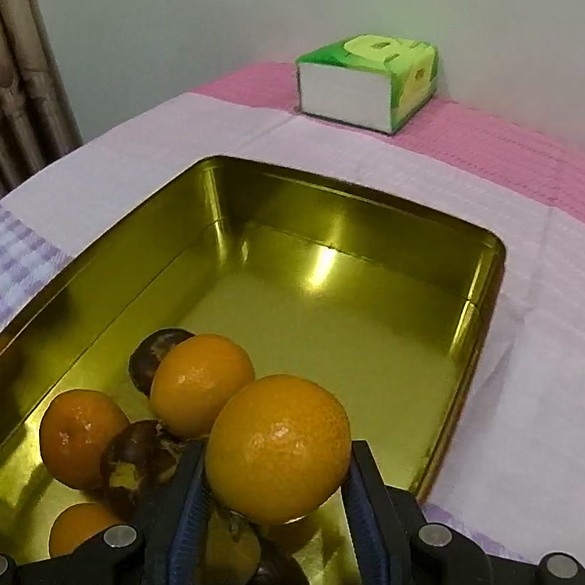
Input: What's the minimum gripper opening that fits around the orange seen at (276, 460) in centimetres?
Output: Roughly 3.4 centimeters.
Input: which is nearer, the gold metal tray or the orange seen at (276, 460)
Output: It looks like the orange is nearer.
